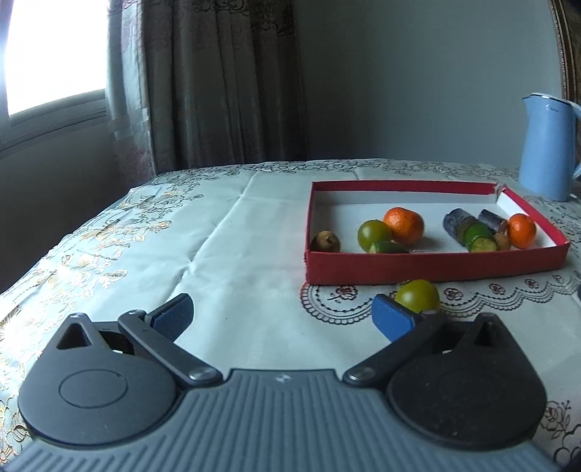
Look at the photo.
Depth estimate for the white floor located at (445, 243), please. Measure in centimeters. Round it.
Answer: 27 cm.
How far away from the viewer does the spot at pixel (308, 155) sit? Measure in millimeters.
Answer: 1369 mm.
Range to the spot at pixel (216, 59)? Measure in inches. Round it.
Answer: 29 in.
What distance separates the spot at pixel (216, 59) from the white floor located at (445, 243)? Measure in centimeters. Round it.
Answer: 85 cm.
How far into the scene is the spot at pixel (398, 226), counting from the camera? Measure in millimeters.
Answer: 256 mm.
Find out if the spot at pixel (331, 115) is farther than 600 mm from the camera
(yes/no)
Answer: Yes.
